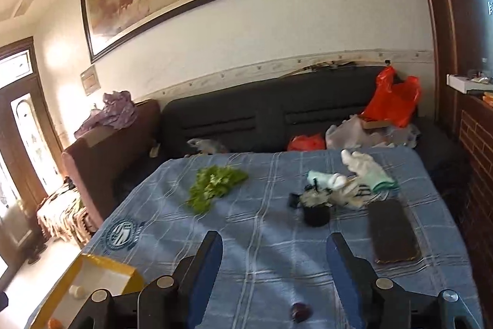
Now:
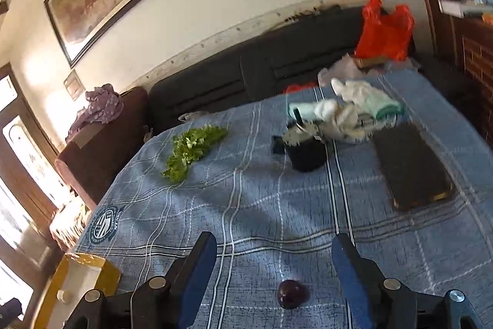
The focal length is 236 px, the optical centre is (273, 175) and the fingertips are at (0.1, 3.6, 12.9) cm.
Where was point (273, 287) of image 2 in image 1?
[286, 307]
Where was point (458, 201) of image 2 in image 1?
[421, 263]
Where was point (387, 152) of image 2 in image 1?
[376, 220]
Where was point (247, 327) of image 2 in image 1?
out of view
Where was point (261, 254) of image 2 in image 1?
[277, 283]
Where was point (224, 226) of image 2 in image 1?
[247, 259]
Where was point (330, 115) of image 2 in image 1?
[339, 187]
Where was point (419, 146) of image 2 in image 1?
[401, 219]
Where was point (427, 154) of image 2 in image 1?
[406, 226]
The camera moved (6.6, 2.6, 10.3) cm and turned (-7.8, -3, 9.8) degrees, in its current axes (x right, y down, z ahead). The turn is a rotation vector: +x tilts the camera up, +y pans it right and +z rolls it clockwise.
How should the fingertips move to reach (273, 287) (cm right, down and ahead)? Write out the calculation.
In image 1: (286, 307)
Lens distortion: too large to triangulate
Depth by eye ≈ 23.3 cm
Right of the camera ≈ 0.0 cm
Down from the camera ≈ 12.0 cm
Offset = (right, down, depth) − fingertips = (0.0, 12.0, 23.3) − (0.1, 3.6, 12.9) = (-0.1, 8.4, 10.4) cm
Would the fingertips close on that exact spot? no
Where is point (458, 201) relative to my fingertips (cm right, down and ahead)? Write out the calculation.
In image 1: (421, 263)
Lens distortion: too large to triangulate
Depth by eye ≈ 19.9 cm
Right of the camera ≈ 20.4 cm
Down from the camera ≈ 2.8 cm
Offset = (right, down, depth) − fingertips = (20.4, 2.8, 19.9) − (0.1, 3.6, 12.9) = (20.3, -0.8, 7.0) cm
Would the fingertips close on that exact spot? no
